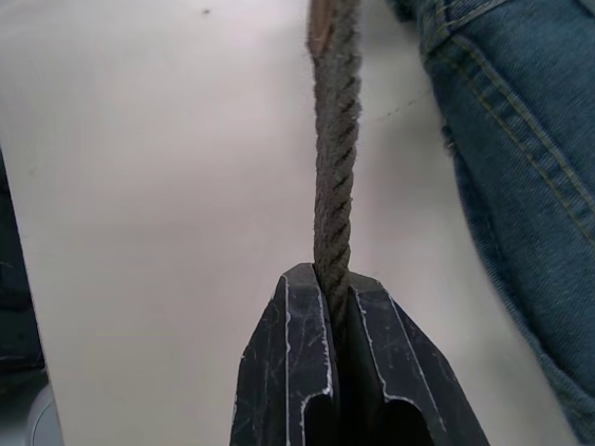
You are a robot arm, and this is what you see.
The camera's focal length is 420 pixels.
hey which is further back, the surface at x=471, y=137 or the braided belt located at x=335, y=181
The surface at x=471, y=137

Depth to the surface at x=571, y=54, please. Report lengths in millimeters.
165 millimetres

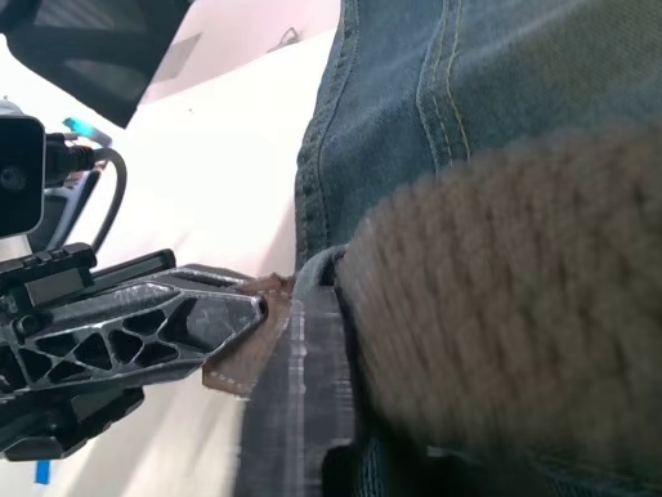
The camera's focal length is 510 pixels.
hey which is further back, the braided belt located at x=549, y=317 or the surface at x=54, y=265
The surface at x=54, y=265

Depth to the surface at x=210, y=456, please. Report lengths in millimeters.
212 millimetres

